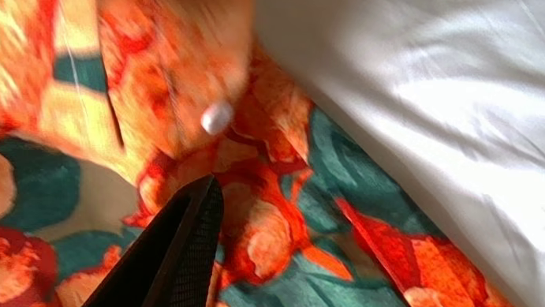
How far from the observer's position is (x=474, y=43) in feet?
0.880

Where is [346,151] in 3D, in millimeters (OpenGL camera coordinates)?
(37, 1, -250)

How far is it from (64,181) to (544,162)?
0.776ft

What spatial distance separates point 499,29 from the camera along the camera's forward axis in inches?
10.59

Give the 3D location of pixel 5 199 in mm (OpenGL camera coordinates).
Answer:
(-115, -21, -243)

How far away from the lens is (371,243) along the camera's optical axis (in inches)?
9.42

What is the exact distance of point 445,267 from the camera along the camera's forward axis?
0.229 metres

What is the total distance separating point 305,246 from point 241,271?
3.2cm

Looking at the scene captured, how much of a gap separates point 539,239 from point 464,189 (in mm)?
46

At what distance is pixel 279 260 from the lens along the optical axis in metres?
0.242

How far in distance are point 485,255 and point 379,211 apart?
0.197ft

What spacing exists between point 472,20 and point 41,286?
0.250 m

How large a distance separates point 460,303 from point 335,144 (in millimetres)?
97

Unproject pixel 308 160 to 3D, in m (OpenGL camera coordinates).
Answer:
(0.019, -0.004, -0.255)

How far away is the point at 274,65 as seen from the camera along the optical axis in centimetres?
26.6

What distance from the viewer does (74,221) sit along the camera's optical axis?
0.816 ft

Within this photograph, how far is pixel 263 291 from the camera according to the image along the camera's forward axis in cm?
23.8

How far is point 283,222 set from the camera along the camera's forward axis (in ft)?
0.819
